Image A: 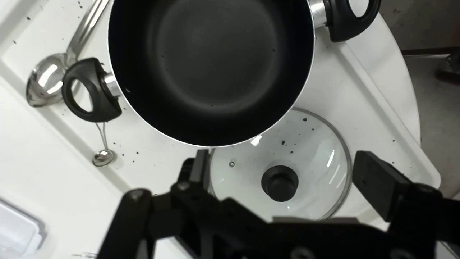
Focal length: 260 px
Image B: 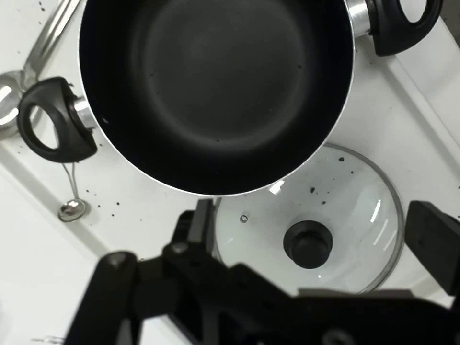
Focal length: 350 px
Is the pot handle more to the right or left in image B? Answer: Left.
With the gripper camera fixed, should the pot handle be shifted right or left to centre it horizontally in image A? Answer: Right.
